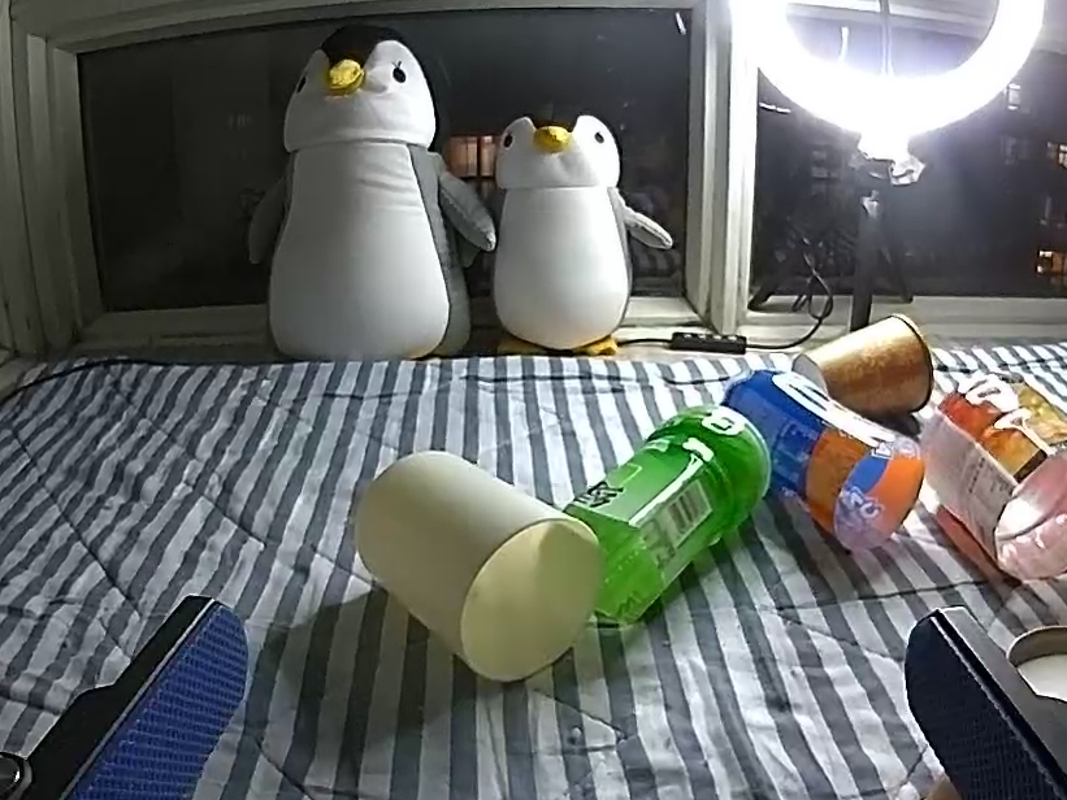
### If x-coordinates increased from the right edge toward the left edge, would the green bottle at column 692, row 482 have a higher x-coordinate than the cream cylindrical cup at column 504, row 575?
a) yes
b) no
b

### Suppose an object were set at the exact midpoint of the green bottle at column 692, row 482 and the cream cylindrical cup. Would it show up right of the green bottle at column 692, row 482 in the image?
a) no
b) yes
a

